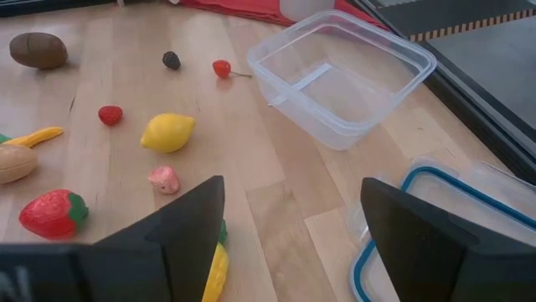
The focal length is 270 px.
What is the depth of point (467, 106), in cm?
33.7
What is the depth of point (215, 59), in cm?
42.5
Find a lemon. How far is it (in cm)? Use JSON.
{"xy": [170, 127], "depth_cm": 29.5}
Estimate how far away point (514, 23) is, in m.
2.01
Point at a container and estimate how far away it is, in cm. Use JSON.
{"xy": [337, 70], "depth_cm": 40.6}
